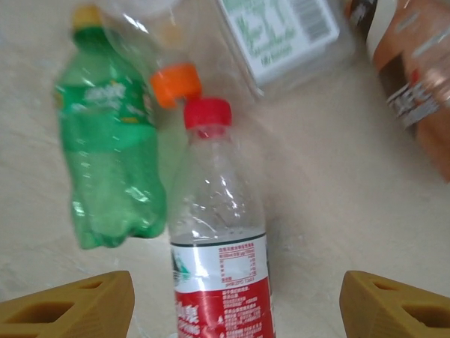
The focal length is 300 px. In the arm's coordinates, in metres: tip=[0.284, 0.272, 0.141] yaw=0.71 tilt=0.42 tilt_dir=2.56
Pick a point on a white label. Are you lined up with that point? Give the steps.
White label: pixel (278, 34)
Going straight down, the gripper lands at: (254, 226)
Gap right in the picture: about 0.014 m
Gap up in the picture: about 0.111 m
Picture right, in the arm's axes = (cos(yaw), sin(yaw)) = (cos(0.71), sin(0.71)) = (0.758, 0.652)
Picture up, in the arm's axes = (-sin(yaw), cos(yaw)) = (-0.652, 0.758)
Move = gap right * picture right + gap up * picture up = 0.014 * (0.758, 0.652) + 0.111 * (-0.652, 0.758) = (-0.062, 0.093) m
Goal = tip + move = (0.284, 0.272) + (-0.062, 0.093) = (0.222, 0.365) m
Distance to move = sqrt((-0.062)^2 + 0.093^2) = 0.112 m
Lined up (within 0.02 m)? 0.112 >= 0.02, so no
